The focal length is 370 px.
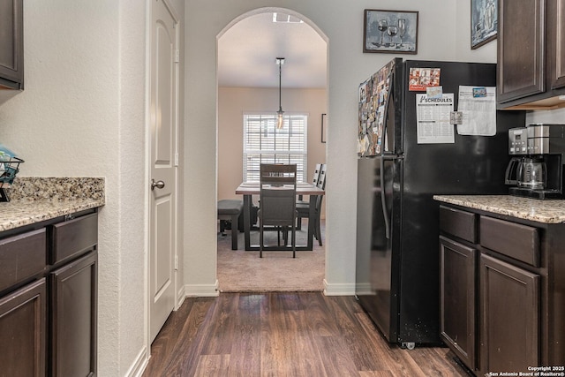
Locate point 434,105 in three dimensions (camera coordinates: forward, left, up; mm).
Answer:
(2096, -866, 472)

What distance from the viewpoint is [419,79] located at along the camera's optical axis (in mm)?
2086

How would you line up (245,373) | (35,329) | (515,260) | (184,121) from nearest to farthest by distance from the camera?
1. (35,329)
2. (515,260)
3. (245,373)
4. (184,121)

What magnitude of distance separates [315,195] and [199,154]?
2.07m

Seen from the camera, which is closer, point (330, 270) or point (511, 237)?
point (511, 237)

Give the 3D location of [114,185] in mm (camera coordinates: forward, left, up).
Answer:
(1586, 724, 11)

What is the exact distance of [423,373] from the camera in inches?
74.8

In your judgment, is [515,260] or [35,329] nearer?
[35,329]

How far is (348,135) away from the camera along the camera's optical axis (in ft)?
9.98

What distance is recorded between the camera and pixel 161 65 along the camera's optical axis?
231cm

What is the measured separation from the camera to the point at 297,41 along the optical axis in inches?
177

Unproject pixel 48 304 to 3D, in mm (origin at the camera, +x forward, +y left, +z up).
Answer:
(1232, 781, -387)

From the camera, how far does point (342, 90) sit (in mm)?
3029

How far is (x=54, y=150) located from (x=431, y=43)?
284 centimetres

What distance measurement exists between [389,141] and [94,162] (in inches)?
62.0

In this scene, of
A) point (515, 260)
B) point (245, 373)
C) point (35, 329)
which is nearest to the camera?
point (35, 329)

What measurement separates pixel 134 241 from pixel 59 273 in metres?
0.54

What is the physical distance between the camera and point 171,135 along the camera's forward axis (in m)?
2.60

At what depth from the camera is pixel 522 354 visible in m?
1.42

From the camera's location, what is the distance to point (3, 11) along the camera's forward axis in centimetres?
141

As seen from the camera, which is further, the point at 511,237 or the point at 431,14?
the point at 431,14

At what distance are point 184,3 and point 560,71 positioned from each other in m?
2.56

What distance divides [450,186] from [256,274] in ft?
6.97
